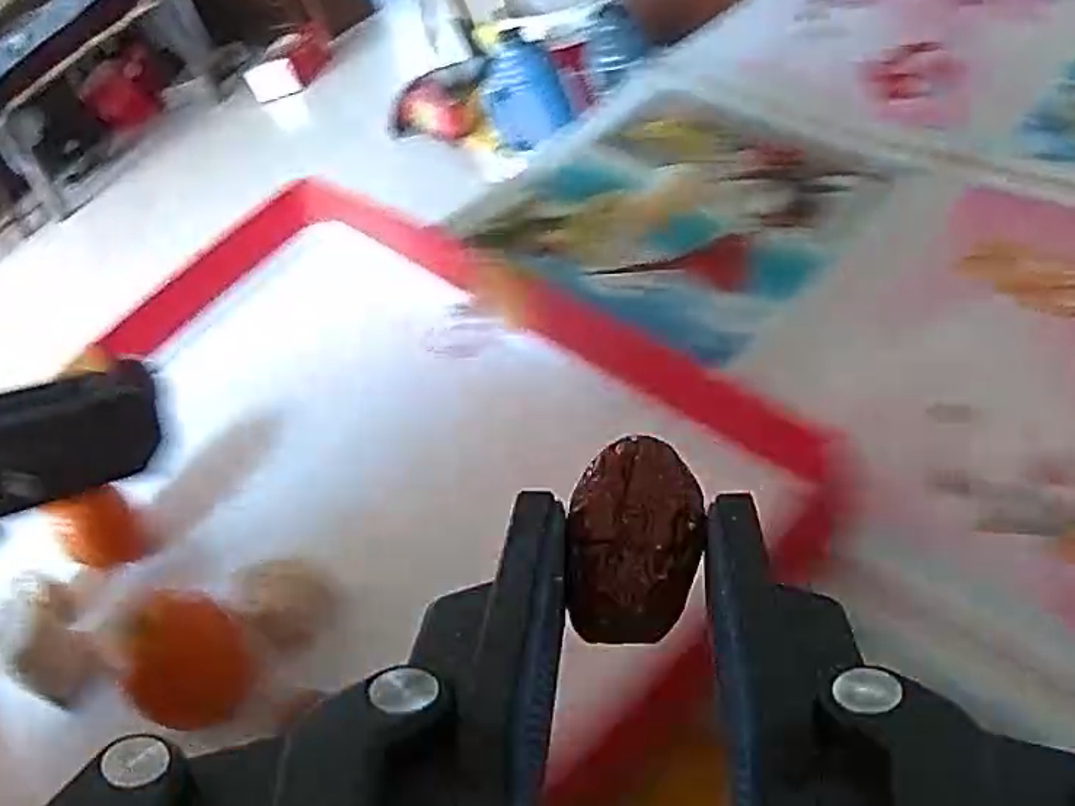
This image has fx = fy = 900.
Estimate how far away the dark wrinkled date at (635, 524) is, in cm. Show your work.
True size: about 2.7 cm
Edge pixels: (635, 436), (635, 642)
Size in pixels = 642 - 436 = 206 px
Depth = focal length * true size / size in pixels = 900 * 2.7 / 206 = 11.8 cm
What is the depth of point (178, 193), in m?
2.69
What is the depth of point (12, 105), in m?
2.81
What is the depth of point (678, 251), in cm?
29.8
